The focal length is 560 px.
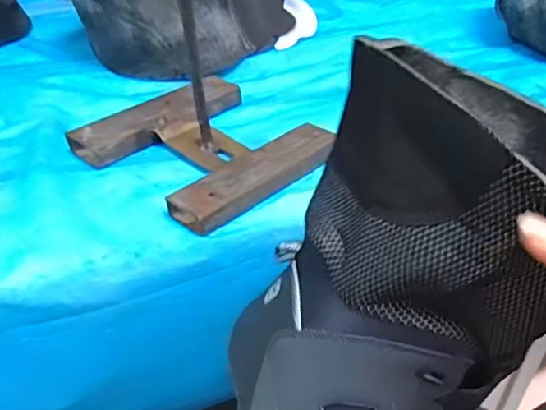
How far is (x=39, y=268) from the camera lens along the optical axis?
0.42m

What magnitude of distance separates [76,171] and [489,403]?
68.8 cm

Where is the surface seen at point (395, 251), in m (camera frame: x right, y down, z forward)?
(0.062, 0.024, 0.278)

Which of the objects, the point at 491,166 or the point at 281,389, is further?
the point at 281,389

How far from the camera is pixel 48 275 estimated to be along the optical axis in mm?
416

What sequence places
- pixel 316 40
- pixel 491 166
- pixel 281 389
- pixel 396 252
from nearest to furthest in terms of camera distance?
pixel 491 166 < pixel 396 252 < pixel 281 389 < pixel 316 40

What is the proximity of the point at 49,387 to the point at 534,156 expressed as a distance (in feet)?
1.25

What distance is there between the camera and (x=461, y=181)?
251 millimetres

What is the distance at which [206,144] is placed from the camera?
53.2 centimetres

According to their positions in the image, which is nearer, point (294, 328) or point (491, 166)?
point (491, 166)

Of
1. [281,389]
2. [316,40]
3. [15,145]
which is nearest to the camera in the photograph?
[281,389]

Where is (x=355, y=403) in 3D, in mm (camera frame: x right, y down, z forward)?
(47, 112, 302)

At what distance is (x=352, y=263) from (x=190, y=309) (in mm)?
181

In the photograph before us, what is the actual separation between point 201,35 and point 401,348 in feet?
1.45

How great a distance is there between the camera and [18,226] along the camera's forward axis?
45.6 cm

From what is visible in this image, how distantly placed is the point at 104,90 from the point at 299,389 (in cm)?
41.8

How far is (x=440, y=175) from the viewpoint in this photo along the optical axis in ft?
0.85

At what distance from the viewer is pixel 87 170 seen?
1.689ft

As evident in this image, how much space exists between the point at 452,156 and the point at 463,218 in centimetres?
2.9

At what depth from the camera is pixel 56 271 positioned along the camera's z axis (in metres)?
0.42

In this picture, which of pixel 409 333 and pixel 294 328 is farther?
pixel 294 328

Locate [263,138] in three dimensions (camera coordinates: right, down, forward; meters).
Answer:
(-0.004, -0.056, 0.551)

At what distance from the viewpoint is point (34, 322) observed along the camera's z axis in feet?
1.36
